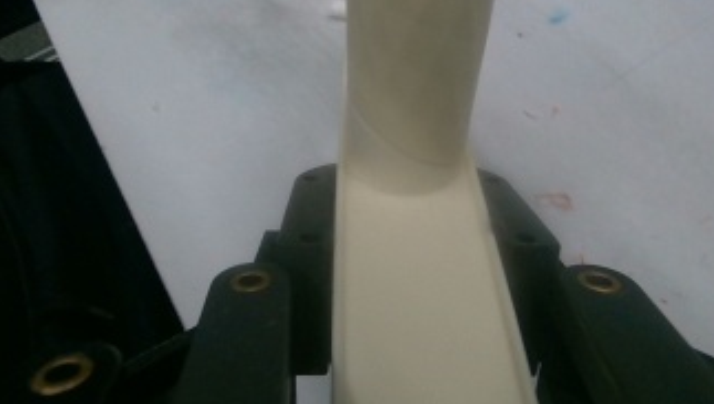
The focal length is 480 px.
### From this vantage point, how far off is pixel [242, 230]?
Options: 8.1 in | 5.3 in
8.1 in

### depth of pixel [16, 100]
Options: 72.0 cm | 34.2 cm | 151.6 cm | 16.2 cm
34.2 cm

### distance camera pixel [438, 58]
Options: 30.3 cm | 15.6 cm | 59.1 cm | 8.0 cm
8.0 cm

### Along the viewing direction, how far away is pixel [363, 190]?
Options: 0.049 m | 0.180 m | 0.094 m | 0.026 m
0.094 m

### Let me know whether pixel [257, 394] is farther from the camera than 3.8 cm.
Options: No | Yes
Yes

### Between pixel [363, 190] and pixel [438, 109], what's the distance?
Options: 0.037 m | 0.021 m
0.021 m

